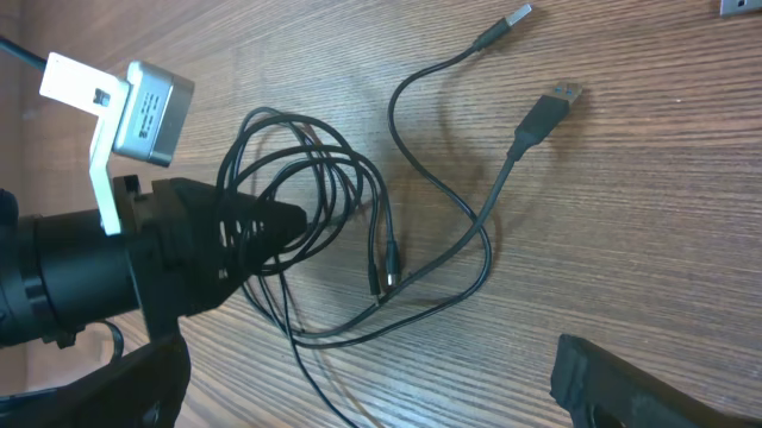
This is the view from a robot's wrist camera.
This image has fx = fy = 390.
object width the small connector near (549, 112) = 0.015 m.
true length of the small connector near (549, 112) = 0.049 m.
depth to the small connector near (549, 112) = 0.186 m.
